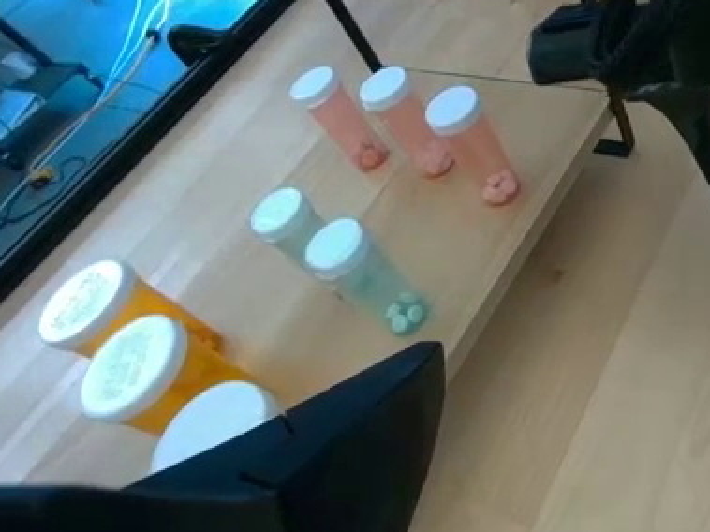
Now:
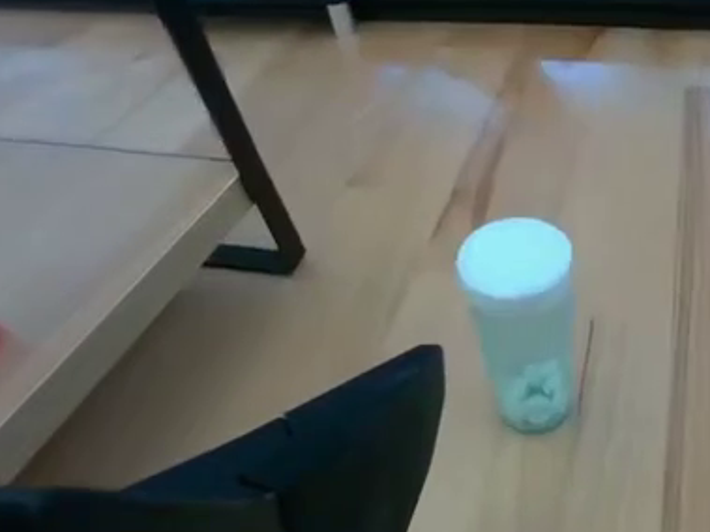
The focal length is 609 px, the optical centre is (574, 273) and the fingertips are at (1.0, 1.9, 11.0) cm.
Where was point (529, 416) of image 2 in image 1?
out of view
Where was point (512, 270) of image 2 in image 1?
out of view
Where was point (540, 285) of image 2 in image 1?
out of view
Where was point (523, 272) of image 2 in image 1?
out of view
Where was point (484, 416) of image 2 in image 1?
out of view
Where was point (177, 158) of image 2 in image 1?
[571, 89]
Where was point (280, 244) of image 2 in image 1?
[623, 137]
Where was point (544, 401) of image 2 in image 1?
out of view
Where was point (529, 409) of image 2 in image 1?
out of view
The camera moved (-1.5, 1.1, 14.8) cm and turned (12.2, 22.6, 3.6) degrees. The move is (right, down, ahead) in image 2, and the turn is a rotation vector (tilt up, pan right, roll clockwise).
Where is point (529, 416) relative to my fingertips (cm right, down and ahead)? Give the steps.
Same point in image 1: out of view, so can't triangulate
Depth ~ 17.1 cm
Right of the camera = (x - centre x) * depth / focal length = (529 - 574) * 17.1 / 609 = -1.3 cm
Down from the camera = (y - centre y) * depth / focal length = (416 - 273) * 17.1 / 609 = 4.0 cm
Offset = (right, down, depth) - fingertips = (-1.3, 4.0, 17.1) - (1.0, 1.9, 11.0) = (-2.3, 2.1, 6.1) cm
If I closed now, would that point be between the fingertips? no
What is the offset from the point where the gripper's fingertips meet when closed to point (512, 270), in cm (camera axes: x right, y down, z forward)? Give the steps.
Same point in image 1: out of view, so can't triangulate
Depth ~ 13.7 cm
Right of the camera = (x - centre x) * depth / focal length = (512 - 574) * 13.7 / 609 = -1.4 cm
Down from the camera = (y - centre y) * depth / focal length = (270 - 273) * 13.7 / 609 = -0.1 cm
Offset = (right, down, depth) - fingertips = (-1.4, -0.1, 13.7) - (1.0, 1.9, 11.0) = (-2.4, -2.0, 2.7) cm
If I closed now, would that point be between the fingertips? no
